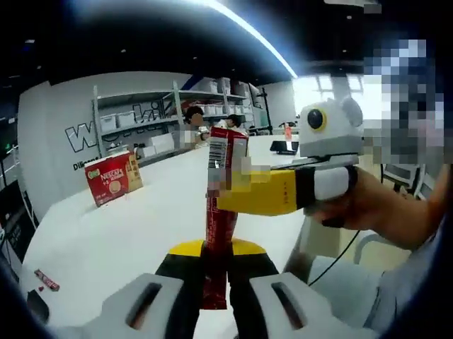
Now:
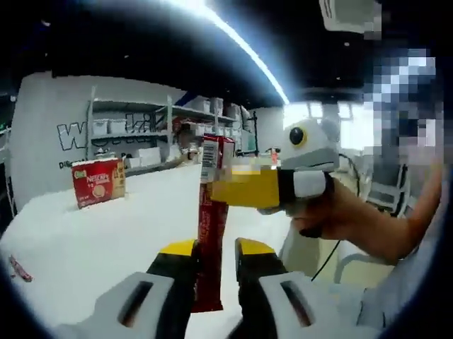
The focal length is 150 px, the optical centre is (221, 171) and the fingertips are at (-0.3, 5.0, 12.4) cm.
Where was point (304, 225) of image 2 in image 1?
[325, 217]
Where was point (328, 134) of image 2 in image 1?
[350, 117]
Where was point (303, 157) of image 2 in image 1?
[324, 143]
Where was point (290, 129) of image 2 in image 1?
[308, 111]
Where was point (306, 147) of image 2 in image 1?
[326, 132]
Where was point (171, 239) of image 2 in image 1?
[182, 237]
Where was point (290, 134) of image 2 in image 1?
[308, 116]
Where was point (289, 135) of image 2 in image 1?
[306, 118]
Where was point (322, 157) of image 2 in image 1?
[345, 145]
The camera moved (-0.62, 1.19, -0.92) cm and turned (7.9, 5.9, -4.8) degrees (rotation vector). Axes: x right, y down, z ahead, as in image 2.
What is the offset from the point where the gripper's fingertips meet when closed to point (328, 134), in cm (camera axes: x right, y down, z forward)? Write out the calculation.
Match in image 1: (350, 117)
Lens distortion: too large to triangulate
Depth by eye ~ 13.9 cm
Right of the camera ~ 12.6 cm
Down from the camera ~ -4.4 cm
From the fingertips = (right, down, depth) - fingertips = (12.6, -4.4, 13.9) - (-0.3, 5.0, 12.4) = (12.9, -9.4, 1.5) cm
Between the fingers? no
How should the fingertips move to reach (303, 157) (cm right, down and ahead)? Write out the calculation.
Match in image 1: (324, 143)
Lens distortion: too large to triangulate
Depth by eye ~ 16.1 cm
Right of the camera ~ 9.9 cm
Down from the camera ~ -1.8 cm
From the fingertips = (right, down, depth) - fingertips = (9.9, -1.8, 16.1) - (-0.3, 5.0, 12.4) = (10.2, -6.8, 3.7) cm
Between the fingers? no
